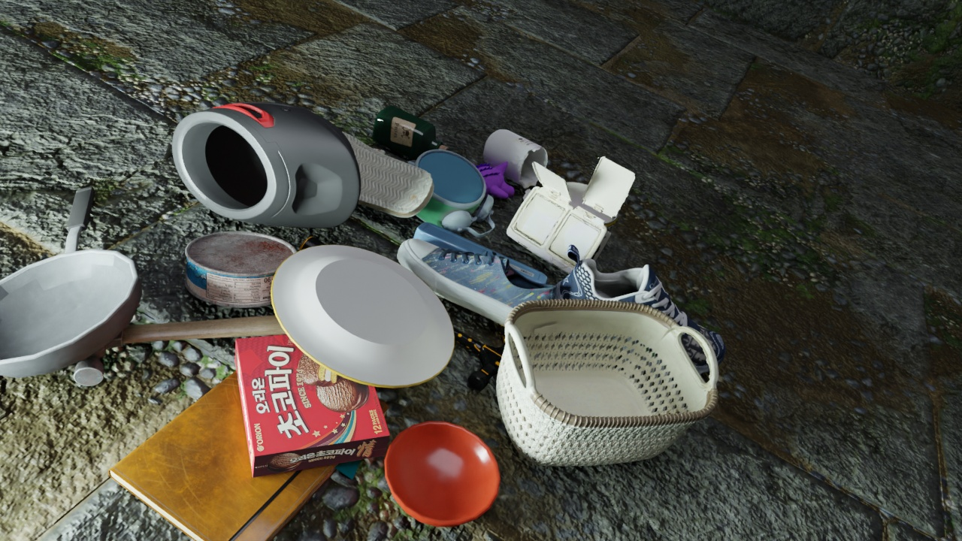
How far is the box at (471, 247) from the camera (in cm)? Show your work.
Edge pixels: (416, 228), (547, 279)
True size across the line of sight ≈ 20.9 cm
Apparent size = √((547 − 416)² + (279 − 228)²) = 141 px
Focal length ≈ 690 px
Depth = focal length × true size ÷ apparent size = 690 × 20.9 ÷ 141 = 102.3 cm
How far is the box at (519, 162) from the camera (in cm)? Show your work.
Edge pixels: (488, 135), (546, 167)
True size across the line of sight ≈ 11.6 cm
Apparent size = √((546 − 488)² + (167 − 135)²) = 66 px
Depth = focal length × true size ÷ apparent size = 690 × 11.6 ÷ 66 = 121.3 cm
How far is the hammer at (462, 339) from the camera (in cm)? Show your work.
Edge pixels: (311, 235), (491, 382)
True size across the line of sight ≈ 30.7 cm
Apparent size = √((491 − 311)² + (382 − 235)²) = 232 px
Depth = focal length × true size ÷ apparent size = 690 × 30.7 ÷ 232 = 91.3 cm
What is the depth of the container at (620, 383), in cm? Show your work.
Edge pixels: (495, 379), (718, 379)
True size across the line of sight ≈ 26.1 cm
Apparent size = 718 − 495 = 223 px
Depth = focal length × true size ÷ apparent size = 690 × 26.1 ÷ 223 = 80.8 cm
